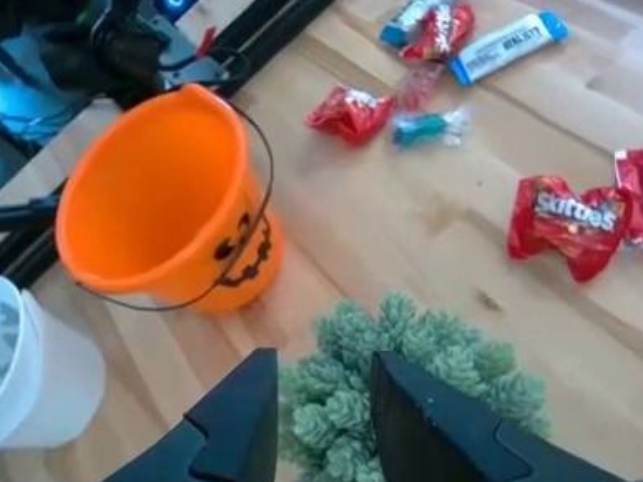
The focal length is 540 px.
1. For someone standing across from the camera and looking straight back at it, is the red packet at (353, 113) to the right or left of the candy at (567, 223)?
Right.
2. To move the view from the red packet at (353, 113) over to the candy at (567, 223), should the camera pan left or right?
Right.
